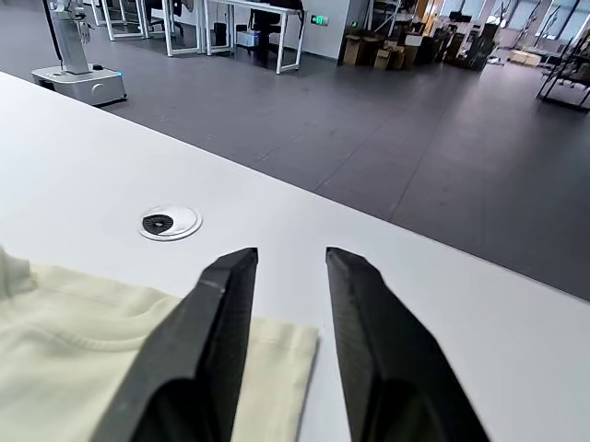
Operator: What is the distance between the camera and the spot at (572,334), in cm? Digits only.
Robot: 23.1
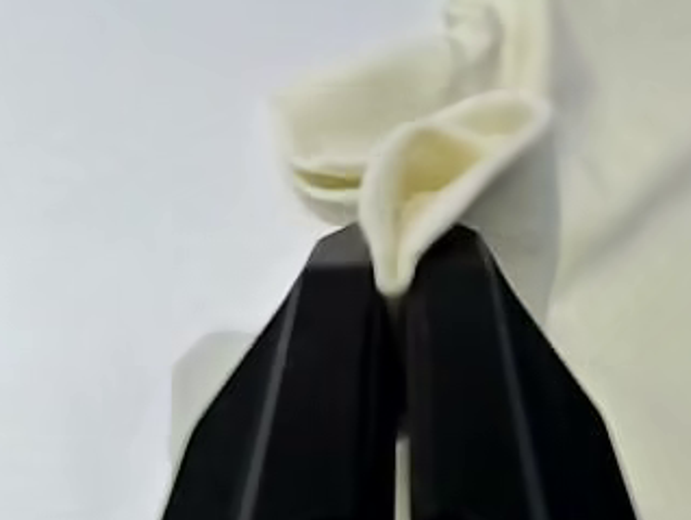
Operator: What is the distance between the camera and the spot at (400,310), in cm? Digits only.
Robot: 7.4
